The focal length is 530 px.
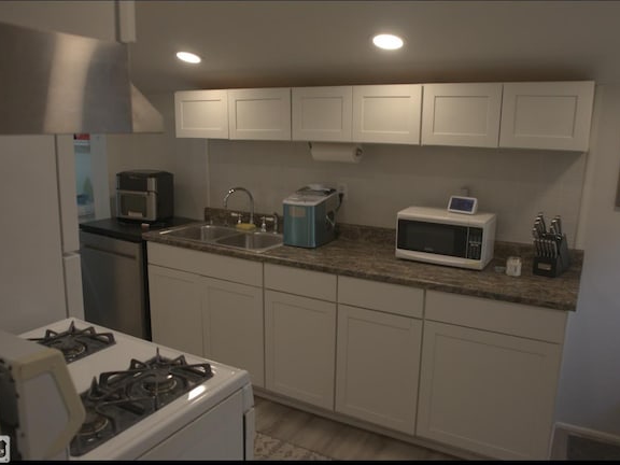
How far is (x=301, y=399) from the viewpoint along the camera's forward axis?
9.62 ft

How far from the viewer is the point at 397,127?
2.72m

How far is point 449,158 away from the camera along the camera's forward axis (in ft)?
9.70

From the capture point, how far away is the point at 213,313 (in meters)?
3.13

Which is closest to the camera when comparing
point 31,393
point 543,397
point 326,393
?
point 31,393

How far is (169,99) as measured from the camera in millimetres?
3806

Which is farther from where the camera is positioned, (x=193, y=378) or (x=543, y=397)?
(x=543, y=397)

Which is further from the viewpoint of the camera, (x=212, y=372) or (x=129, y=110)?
(x=212, y=372)

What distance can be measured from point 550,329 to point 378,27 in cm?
146

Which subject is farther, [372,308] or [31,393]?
[372,308]

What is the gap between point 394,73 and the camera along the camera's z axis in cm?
274

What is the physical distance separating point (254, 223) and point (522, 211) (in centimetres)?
171

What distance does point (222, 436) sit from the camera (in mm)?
1443

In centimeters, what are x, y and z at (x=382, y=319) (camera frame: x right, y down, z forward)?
(36, 43, 261)

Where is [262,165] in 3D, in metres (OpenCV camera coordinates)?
(-0.32, -0.45, 3.57)

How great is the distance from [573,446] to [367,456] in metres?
1.09

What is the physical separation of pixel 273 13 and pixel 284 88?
0.88 m

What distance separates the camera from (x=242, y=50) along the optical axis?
2.62 metres

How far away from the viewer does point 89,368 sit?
1.53m

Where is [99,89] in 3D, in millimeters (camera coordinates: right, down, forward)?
(-417, -282, 1042)

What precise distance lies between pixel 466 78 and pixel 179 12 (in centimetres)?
142

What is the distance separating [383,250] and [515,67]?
1.19 meters

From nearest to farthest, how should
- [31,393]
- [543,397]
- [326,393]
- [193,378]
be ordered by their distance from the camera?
[31,393], [193,378], [543,397], [326,393]
